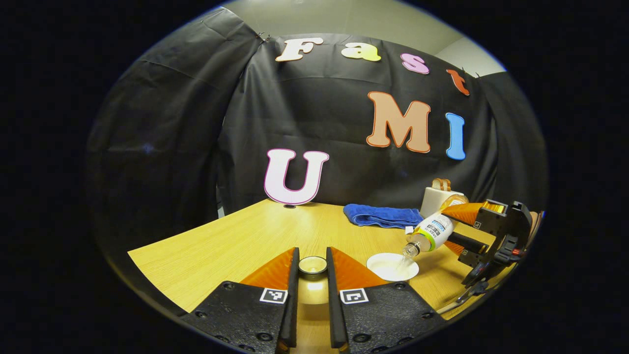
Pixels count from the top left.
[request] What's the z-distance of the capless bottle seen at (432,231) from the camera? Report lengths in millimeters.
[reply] The capless bottle seen at (432,231) sits about 168 mm away.
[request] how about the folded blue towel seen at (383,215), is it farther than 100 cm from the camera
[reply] no
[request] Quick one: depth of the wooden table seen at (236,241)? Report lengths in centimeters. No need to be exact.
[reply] Depth: 31 cm.
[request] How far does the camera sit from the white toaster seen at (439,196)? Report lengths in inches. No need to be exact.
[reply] Depth: 19 in.
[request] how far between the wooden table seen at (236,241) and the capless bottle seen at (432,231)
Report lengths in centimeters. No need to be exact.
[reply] Best guess: 38 cm.
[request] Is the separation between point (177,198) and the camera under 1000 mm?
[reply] yes
